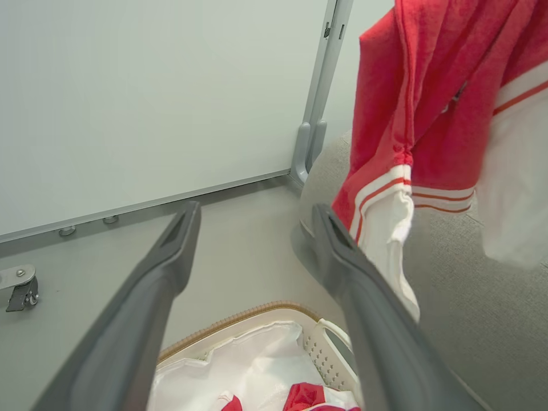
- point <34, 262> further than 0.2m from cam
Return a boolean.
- true
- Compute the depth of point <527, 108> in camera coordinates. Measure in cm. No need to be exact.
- That's 18cm.
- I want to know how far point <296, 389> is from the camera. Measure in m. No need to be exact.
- I'd say 0.42m.
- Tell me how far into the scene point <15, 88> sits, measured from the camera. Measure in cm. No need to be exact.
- Point <15, 88> sits about 41cm away.
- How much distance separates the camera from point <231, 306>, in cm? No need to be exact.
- Depth: 59cm.
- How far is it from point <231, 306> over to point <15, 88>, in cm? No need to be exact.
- Roughly 56cm.
